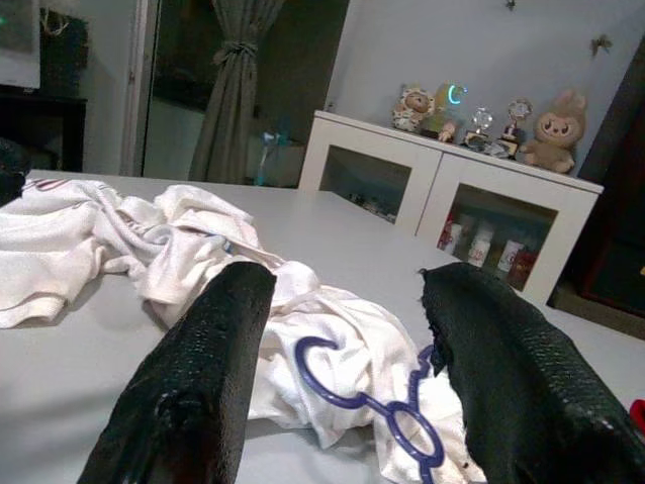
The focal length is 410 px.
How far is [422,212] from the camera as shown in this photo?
1172 mm

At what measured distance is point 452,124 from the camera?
137.6 cm

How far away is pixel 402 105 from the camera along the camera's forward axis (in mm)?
1464

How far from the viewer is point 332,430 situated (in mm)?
269

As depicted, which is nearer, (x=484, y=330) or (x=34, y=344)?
(x=484, y=330)

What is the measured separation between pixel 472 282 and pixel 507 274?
1.238m

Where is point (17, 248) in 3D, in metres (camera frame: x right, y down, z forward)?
(-0.284, 0.006, 0.380)

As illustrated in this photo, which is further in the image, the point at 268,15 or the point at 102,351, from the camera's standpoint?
the point at 268,15

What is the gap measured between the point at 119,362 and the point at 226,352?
0.284m

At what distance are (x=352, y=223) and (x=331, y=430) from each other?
59.7cm

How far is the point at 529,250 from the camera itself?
1156 mm

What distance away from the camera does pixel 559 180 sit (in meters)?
1.028

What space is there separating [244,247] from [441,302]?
0.379 meters

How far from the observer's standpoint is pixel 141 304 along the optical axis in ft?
1.261

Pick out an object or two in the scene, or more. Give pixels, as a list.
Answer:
- purple wire hanger [350, 402]

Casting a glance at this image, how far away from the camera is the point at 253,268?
0.101m

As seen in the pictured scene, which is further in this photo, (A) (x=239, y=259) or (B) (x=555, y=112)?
(B) (x=555, y=112)

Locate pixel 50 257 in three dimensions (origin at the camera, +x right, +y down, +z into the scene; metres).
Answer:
(-0.255, 0.014, 0.382)
